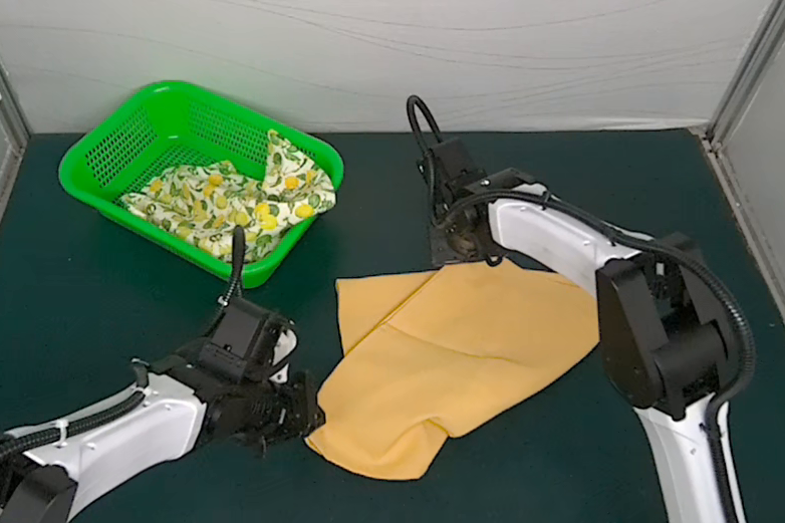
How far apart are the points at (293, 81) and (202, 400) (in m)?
0.68
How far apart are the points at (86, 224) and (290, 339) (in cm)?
42.5
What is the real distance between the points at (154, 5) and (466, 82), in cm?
50.7
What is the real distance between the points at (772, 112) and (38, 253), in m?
1.14
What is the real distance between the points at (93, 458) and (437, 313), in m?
0.60
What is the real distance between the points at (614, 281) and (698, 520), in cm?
23.5
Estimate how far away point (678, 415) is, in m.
0.61
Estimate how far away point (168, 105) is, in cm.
117.3
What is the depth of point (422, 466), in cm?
87.2
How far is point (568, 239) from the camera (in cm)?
68.4
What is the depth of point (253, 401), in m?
0.75
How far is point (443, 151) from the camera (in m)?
0.87
